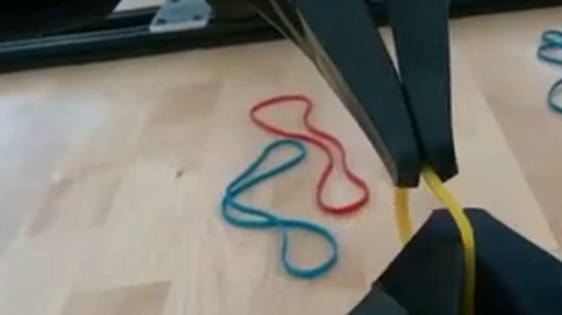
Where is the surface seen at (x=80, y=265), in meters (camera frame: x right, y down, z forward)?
(-0.098, 0.054, 0.331)

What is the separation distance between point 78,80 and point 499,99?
13.40 inches

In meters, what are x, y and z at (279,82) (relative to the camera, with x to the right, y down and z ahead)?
(0.000, -0.057, 0.467)

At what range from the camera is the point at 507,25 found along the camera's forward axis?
48.3 cm

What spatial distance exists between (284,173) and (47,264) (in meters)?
0.13

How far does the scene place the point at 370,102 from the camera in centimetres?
9.5

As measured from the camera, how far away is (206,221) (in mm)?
341

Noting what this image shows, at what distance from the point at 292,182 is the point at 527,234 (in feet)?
0.45

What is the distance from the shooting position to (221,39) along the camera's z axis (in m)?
0.54

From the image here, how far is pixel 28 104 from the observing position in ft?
1.67

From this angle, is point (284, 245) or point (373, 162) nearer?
point (284, 245)

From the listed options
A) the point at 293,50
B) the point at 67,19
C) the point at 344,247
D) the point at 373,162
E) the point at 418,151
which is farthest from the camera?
the point at 293,50

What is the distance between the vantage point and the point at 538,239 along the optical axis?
275mm

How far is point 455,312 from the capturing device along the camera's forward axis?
6.6cm

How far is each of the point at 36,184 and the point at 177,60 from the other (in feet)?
0.56

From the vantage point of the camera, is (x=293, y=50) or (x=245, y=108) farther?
(x=293, y=50)

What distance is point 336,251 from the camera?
30.0 centimetres

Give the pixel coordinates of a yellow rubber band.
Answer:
[468,254]
